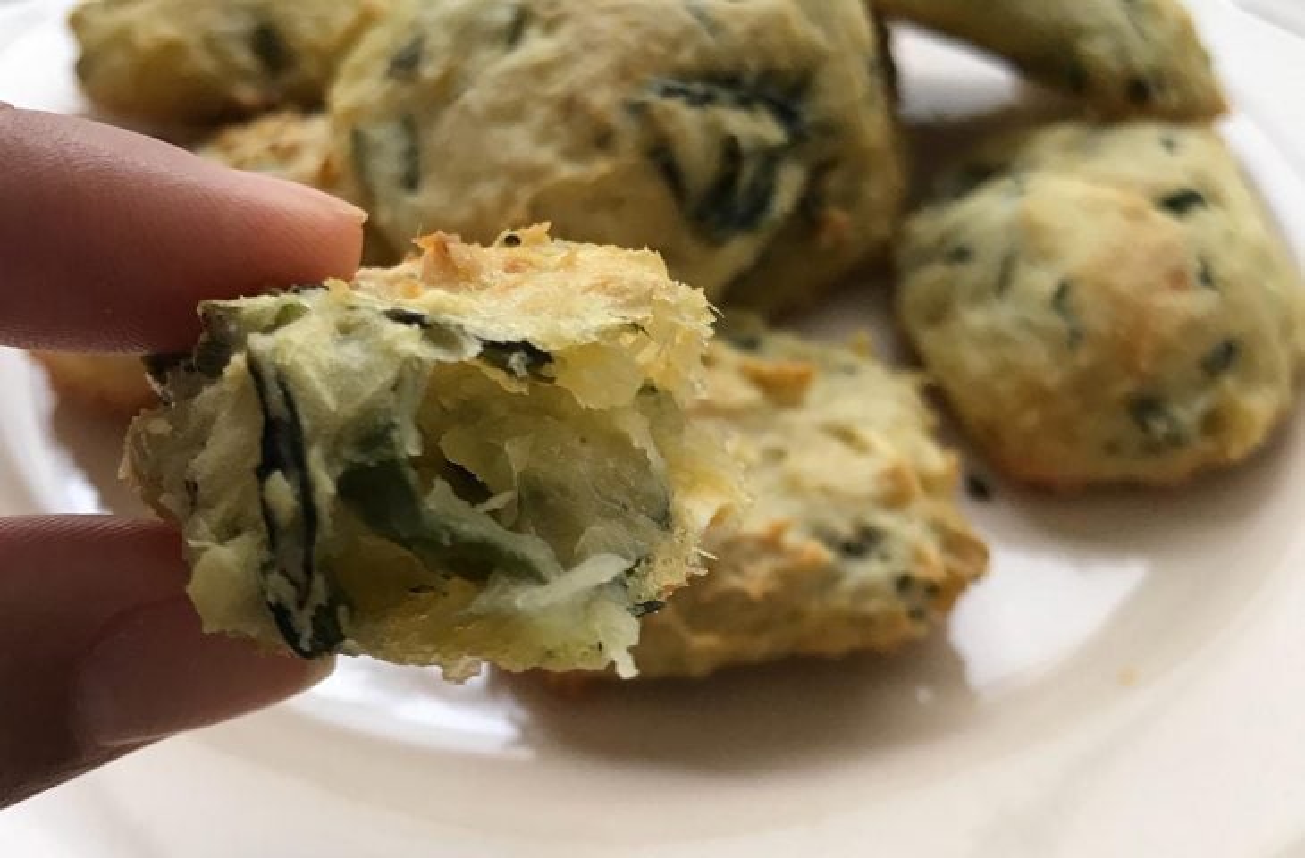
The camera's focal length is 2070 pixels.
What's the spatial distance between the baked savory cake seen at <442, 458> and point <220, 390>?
1.6cm.
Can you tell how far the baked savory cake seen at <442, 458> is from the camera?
14.2cm.
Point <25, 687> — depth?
15.9cm.
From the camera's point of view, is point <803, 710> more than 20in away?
Nope.
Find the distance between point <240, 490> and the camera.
13.8cm.
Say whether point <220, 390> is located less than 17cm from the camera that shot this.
Yep.
